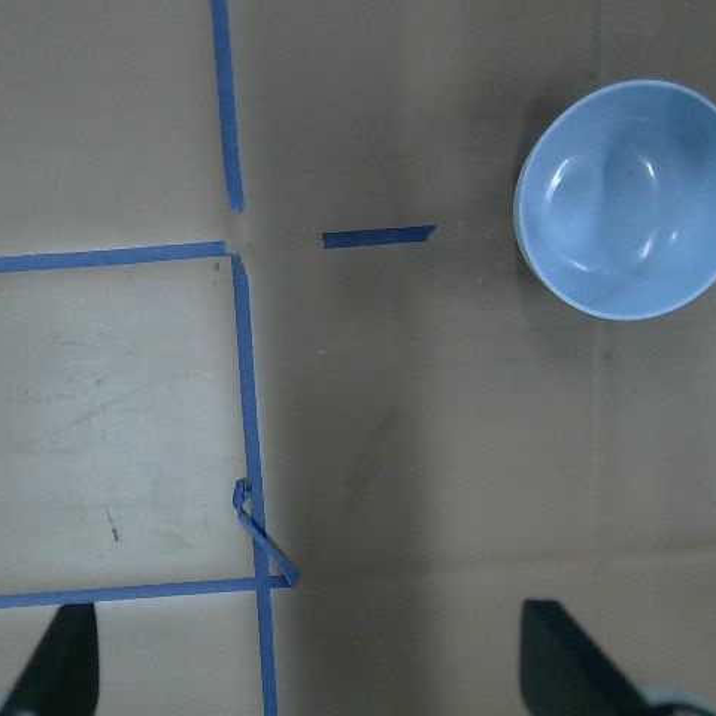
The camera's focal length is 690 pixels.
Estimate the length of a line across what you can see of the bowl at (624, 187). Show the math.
Physical size ≈ 13.5 cm
Edges: (623, 82), (623, 318)
Size in the image = 318 - 82 = 236 px
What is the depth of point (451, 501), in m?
0.486
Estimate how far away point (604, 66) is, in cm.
43.8
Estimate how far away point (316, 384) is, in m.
0.470
